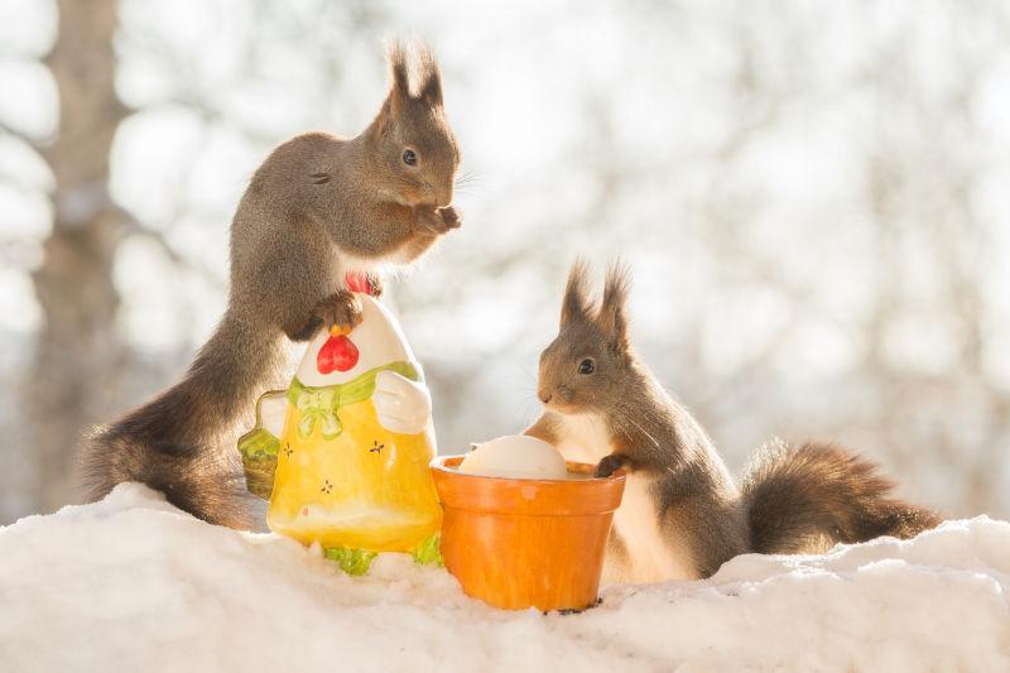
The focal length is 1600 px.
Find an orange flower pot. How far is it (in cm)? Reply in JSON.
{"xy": [525, 534], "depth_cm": 78.1}
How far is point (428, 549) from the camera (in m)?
0.816
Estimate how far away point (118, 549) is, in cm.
77.4
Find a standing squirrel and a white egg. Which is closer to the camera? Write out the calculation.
Standing squirrel: pixel (291, 287), depth ≈ 88.3 cm
White egg: pixel (515, 458), depth ≈ 79.6 cm
Depths: 79.6 < 88.3
Closer: white egg
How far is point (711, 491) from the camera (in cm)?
94.7
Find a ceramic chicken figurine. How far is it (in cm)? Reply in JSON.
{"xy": [350, 446], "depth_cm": 81.0}
